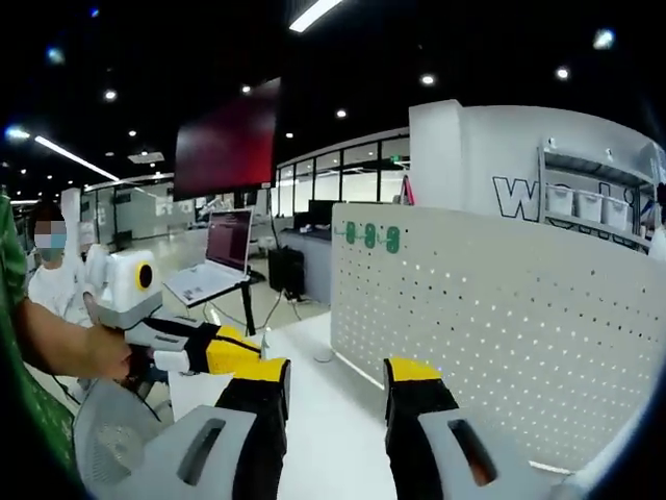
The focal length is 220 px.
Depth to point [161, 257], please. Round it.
Around 406 cm.
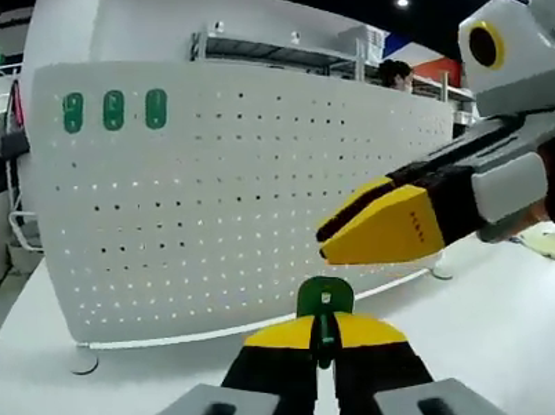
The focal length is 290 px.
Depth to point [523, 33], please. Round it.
Around 8 cm.
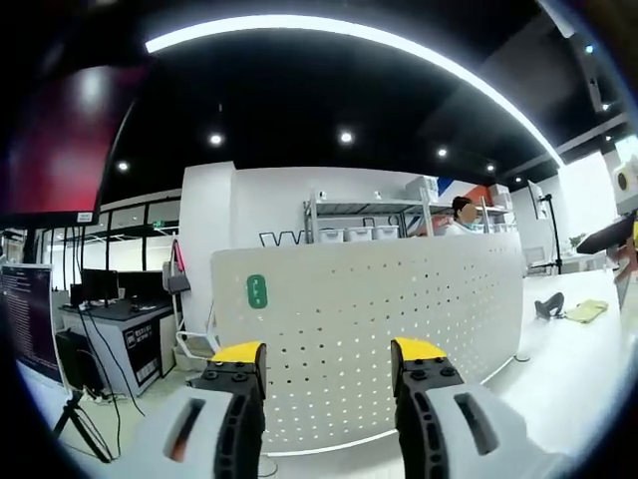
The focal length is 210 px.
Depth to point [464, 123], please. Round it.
Around 236 cm.
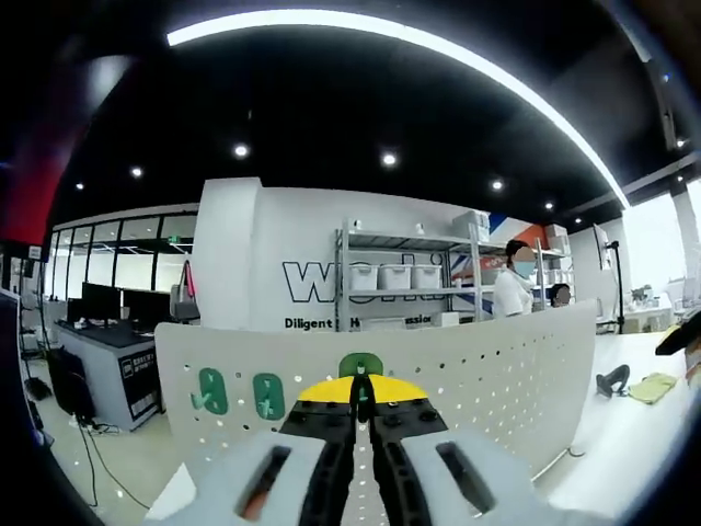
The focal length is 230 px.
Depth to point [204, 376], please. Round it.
Around 15 cm.
